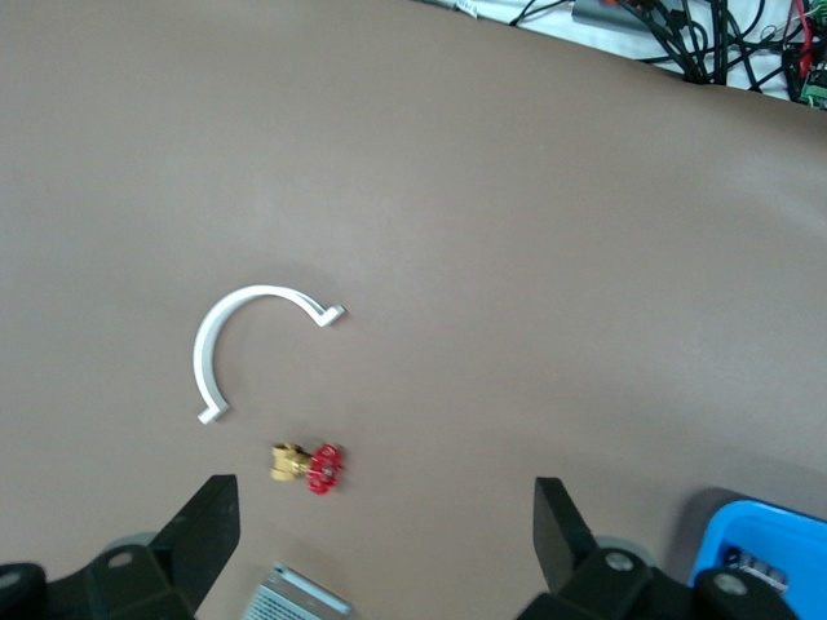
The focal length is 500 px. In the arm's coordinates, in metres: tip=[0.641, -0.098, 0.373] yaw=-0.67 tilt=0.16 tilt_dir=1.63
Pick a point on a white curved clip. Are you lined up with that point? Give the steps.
White curved clip: pixel (230, 302)
Where the gripper would land: (446, 382)
Error right in the picture ≈ -0.235 m
Error up in the picture ≈ 0.091 m
Picture right, in the arm's axes = (cos(yaw), sin(yaw)) = (cos(-0.67), sin(-0.67)) = (0.784, -0.621)
Picture up, in the arm's axes = (-sin(yaw), cos(yaw)) = (0.621, 0.784)
Move = error right × picture right + error up × picture up = -0.235 × (0.784, -0.621) + 0.091 × (0.621, 0.784) = (-0.128, 0.217) m
New position = tip + move = (0.641, -0.098) + (-0.128, 0.217) = (0.513, 0.119) m
Distance to move = √((-0.128)² + 0.217²) = 0.252 m
Lined up (within 0.02 m)? 0.252 ≥ 0.02, so no
